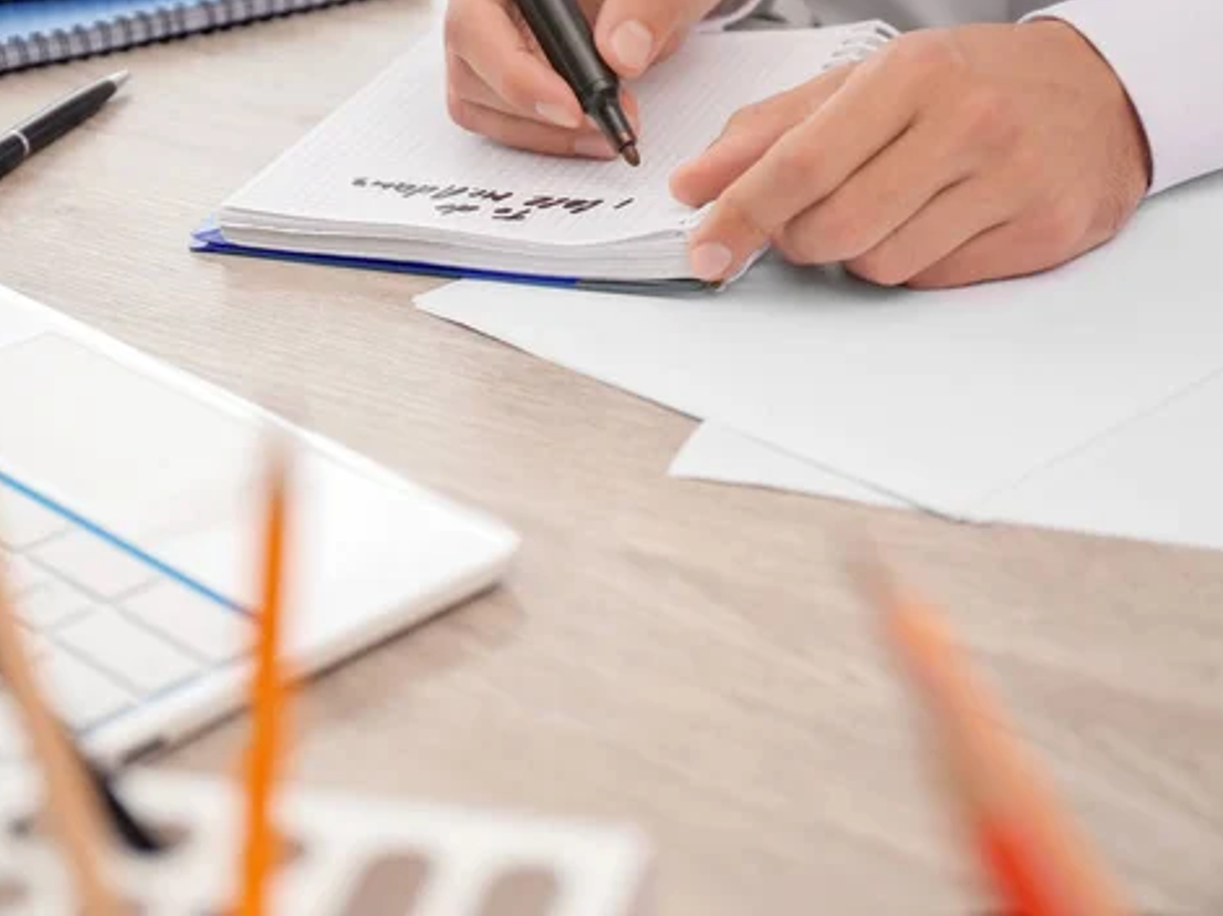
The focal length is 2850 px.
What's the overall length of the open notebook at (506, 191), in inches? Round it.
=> Roughly 9 in.
